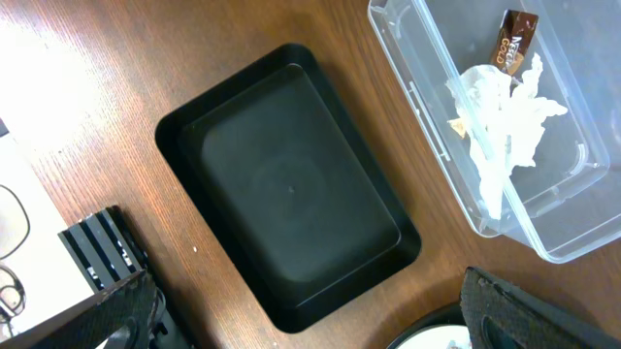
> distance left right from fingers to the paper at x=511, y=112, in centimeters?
right: 21.6
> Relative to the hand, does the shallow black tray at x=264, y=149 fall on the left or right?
left
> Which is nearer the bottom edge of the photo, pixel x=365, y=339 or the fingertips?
pixel x=365, y=339
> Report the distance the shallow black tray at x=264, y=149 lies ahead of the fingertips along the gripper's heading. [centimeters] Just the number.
27.0
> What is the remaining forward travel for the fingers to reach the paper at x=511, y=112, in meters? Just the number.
0.263
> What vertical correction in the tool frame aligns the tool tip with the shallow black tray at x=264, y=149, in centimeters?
down: 6.2
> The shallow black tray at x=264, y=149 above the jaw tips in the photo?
yes
